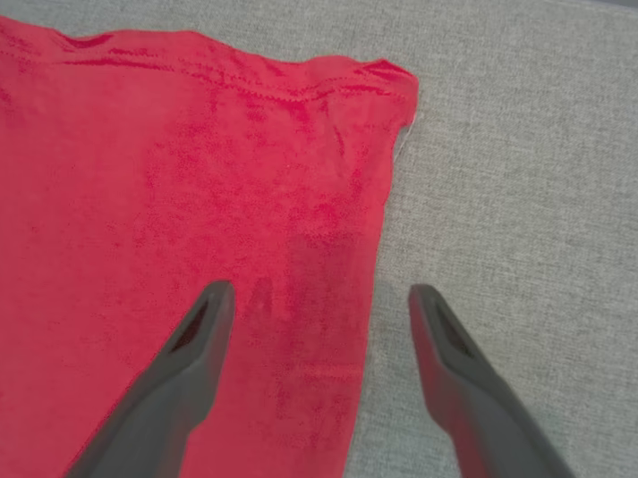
Question: Depth to the garment at pixel 46,247, please. Answer in inches. A rough figure will do.
Answer: 7

Question: Pixel 454,259 and the garment at pixel 46,247: distance? Answer in inches. A rough figure will do.
Answer: 7

Question: In this picture, how far from the camera is pixel 523,290? Answer in inches. A rough figure will do.
Answer: 7

Question: depth of pixel 454,259
Answer in inches. A rough figure will do.
Answer: 7

Question: Camera distance of pixel 18,477? Answer in inches. A rough figure will do.
Answer: 6

Question: Could you work out the distance between pixel 599,175 and pixel 322,92? Answer in inches. A rough figure will do.
Answer: 5

Question: How far do you reckon pixel 38,390 is from pixel 523,290? Answer in inches. A rough figure will do.
Answer: 8

Question: From where this photo was taken, how far away is pixel 395,96? Answer in inches. A rough figure will do.
Answer: 8

